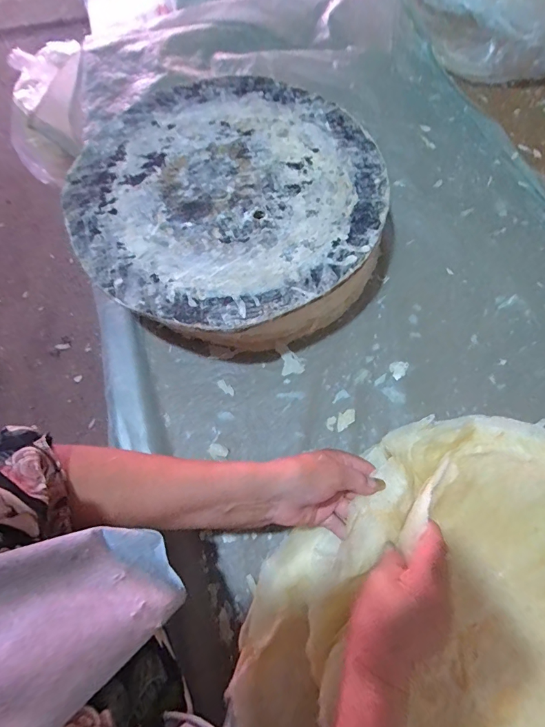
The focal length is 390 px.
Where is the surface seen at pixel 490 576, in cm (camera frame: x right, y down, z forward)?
(21.6, 21.1, 38.4)

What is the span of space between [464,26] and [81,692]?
975mm

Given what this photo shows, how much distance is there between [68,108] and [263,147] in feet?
2.04

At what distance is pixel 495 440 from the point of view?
43.4cm

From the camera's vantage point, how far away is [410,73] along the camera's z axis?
0.73 m

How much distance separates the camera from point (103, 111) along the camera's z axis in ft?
2.33

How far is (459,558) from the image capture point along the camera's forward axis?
0.39 m

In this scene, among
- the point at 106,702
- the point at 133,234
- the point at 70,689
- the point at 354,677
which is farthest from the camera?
the point at 133,234

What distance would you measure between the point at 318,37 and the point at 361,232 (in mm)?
545

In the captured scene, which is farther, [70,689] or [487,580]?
[487,580]

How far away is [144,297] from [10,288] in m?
1.39

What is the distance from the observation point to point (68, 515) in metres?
0.30

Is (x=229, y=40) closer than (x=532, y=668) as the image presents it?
No

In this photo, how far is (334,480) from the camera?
35.6cm

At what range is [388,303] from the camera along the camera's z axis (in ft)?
1.78

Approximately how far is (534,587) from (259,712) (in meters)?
0.29

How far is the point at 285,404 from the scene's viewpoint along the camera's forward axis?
1.606 feet

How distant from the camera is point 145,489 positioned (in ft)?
1.06

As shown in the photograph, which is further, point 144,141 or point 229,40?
point 229,40

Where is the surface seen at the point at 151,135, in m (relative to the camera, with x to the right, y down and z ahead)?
(-0.169, -0.318, 0.540)

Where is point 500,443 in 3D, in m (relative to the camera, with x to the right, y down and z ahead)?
(0.255, 0.089, 0.433)

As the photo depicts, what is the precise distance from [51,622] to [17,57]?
50.24 inches

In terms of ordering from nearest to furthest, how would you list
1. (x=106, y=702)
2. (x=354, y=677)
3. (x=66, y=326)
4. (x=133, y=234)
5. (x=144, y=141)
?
(x=106, y=702) < (x=354, y=677) < (x=133, y=234) < (x=144, y=141) < (x=66, y=326)
